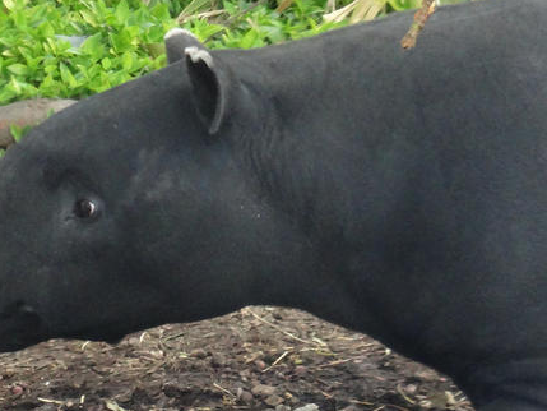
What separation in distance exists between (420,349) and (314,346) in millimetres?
3805

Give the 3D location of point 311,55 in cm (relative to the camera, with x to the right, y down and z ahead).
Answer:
(8, -29, 628)

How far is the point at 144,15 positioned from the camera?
1330 centimetres

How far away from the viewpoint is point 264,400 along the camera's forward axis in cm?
925

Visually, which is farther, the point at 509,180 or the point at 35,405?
the point at 35,405

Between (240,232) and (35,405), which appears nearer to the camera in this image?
(240,232)

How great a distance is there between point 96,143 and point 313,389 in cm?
335

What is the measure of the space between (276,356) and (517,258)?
13.4ft

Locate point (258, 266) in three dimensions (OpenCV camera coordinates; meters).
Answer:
(-0.03, 0.12, 6.27)

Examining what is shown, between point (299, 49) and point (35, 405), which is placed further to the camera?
point (35, 405)

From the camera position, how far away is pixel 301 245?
6.25 meters

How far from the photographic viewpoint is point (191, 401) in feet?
30.4

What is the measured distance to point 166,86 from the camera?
6198mm

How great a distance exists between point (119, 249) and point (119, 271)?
57 millimetres

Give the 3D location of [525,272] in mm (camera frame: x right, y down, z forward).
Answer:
(458, 121, 5769)

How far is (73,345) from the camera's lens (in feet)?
32.6

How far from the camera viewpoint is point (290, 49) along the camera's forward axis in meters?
6.40

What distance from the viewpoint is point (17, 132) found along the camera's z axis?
38.8 feet

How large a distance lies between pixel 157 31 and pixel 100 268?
6.80m

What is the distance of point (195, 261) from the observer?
620 cm

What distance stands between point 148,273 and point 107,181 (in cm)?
22
